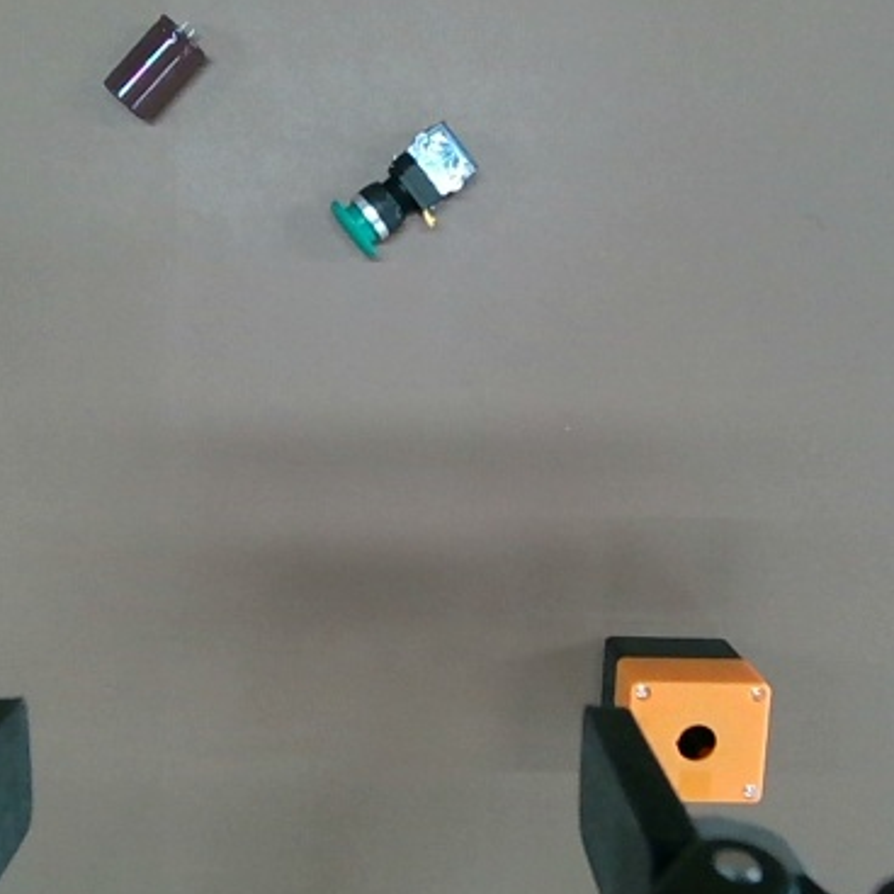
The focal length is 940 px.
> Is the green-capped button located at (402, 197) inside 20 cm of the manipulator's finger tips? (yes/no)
no
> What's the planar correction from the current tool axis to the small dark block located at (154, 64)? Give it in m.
0.105 m left and 0.191 m up
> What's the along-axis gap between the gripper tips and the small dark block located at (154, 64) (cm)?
approx. 36.9 cm
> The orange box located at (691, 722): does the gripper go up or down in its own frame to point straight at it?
down
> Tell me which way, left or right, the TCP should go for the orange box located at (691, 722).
right
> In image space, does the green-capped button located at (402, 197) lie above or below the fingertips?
above
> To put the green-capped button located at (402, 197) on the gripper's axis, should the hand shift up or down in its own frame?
up
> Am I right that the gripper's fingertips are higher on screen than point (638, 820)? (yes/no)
yes
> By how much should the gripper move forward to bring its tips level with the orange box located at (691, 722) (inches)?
approx. 13.3 in
